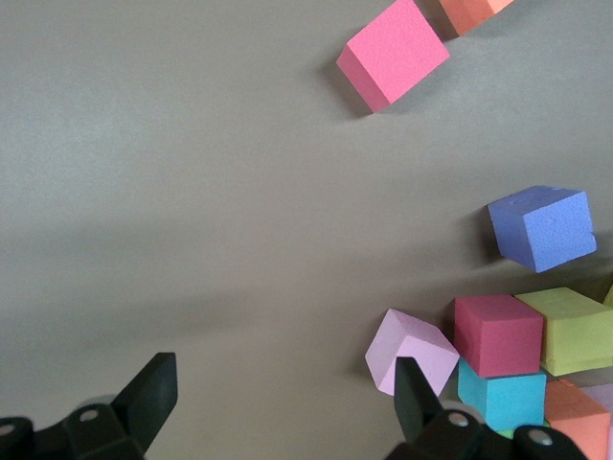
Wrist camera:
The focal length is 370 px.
Query: What's the range from the camera to the tilted pale pink block at column 411, row 349, in cm?
Result: Its depth is about 34.5 cm.
Query: Give me the range from the camera to the point at column 507, row 310. Report lengths in cm.
Result: Depth: 36.7 cm.
Query: If you measured straight from the point at column 319, row 116 to the tilted pale pink block at column 411, row 349 with a ruler, what would you get, in cm?
Result: About 23.6 cm.
Query: Checking: how far is the point at column 18, row 194 from my camera right now, in cm?
Result: Roughly 35.1 cm from the viewpoint.
Query: The point at column 140, row 233 from the point at column 69, row 266, distance, in cm?
Result: I get 8.0 cm.
Query: What is the distance between the camera and the point at column 69, row 266, in cm?
Result: It's about 36.9 cm away.
Query: What distance is the point at column 319, row 116 from the camera at, in cm?
Result: About 35.5 cm.
